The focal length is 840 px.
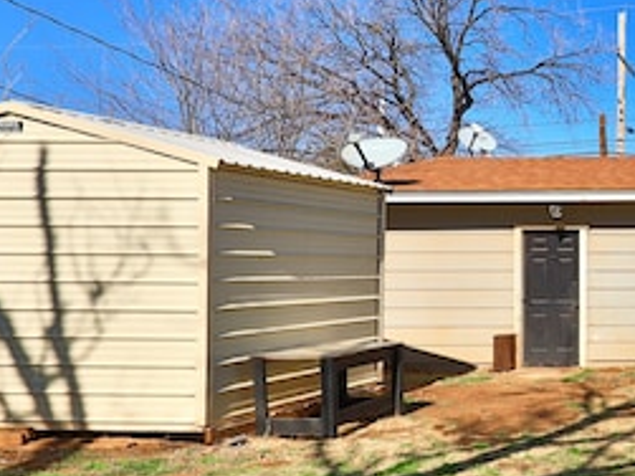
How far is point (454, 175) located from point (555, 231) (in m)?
1.90

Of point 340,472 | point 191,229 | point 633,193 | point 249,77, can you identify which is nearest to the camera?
point 340,472

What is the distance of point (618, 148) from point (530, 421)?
15.3 m

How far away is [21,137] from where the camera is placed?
799 centimetres

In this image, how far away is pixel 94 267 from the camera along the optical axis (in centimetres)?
780

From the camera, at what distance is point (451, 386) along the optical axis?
34.1 ft

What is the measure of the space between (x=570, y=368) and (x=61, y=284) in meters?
6.72

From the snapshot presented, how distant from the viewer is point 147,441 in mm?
7726

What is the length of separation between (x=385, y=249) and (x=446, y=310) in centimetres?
122

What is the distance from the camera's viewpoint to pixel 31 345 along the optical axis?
26.1ft

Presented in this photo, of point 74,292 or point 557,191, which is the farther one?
point 557,191

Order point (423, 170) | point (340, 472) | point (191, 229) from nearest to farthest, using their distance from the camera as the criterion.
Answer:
point (340, 472)
point (191, 229)
point (423, 170)

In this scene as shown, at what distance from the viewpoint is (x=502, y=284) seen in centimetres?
1165

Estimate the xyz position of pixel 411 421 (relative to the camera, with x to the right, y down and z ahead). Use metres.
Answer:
(0.92, 1.78, 8.15)

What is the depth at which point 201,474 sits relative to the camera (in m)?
6.50

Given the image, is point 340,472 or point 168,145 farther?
point 168,145

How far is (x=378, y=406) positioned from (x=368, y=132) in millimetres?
14308

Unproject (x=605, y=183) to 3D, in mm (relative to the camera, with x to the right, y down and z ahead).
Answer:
(4105, -789, 11529)

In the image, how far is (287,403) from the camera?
8559 millimetres

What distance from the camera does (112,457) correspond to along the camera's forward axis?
734 centimetres

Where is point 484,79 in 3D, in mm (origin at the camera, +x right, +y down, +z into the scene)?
(4669, -4417, 23188)

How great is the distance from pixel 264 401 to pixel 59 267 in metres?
2.09

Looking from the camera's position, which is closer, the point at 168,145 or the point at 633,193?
the point at 168,145
